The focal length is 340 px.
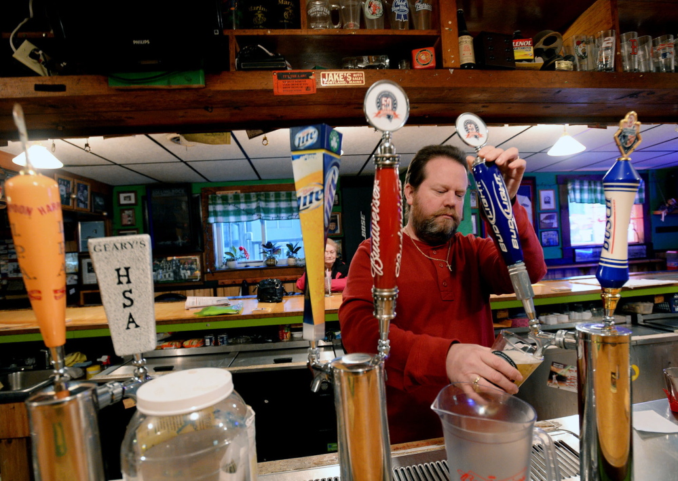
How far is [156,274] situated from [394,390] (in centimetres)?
521

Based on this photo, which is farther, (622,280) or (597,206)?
(597,206)

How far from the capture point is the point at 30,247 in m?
0.32

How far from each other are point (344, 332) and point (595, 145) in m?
5.39

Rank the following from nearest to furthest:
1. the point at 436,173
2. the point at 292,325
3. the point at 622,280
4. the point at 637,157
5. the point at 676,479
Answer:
the point at 622,280, the point at 676,479, the point at 436,173, the point at 292,325, the point at 637,157

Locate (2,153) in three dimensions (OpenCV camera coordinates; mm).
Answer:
(-2903, -752, 2961)

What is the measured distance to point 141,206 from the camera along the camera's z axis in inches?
222

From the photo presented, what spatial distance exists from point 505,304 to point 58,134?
9.37ft

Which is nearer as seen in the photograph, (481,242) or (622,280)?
(622,280)

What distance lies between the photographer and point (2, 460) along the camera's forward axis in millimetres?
1802

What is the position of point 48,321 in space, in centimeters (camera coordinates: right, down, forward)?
(-29, 8, 34)

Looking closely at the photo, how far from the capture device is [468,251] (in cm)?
136

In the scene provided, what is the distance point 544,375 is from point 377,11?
248 cm

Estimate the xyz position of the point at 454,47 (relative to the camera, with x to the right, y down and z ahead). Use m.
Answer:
(0.48, -0.81, 1.44)

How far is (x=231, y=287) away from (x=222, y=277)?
0.24 m

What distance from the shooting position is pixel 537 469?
601mm

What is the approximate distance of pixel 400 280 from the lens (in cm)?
124

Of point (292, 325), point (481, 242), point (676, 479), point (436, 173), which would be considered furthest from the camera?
point (292, 325)

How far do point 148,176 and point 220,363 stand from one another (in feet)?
12.8

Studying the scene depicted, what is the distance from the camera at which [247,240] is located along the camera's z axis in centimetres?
616

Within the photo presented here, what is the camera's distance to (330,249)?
386cm

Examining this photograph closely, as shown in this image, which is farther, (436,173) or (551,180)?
(551,180)

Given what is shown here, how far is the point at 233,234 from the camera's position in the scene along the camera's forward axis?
6.12 meters
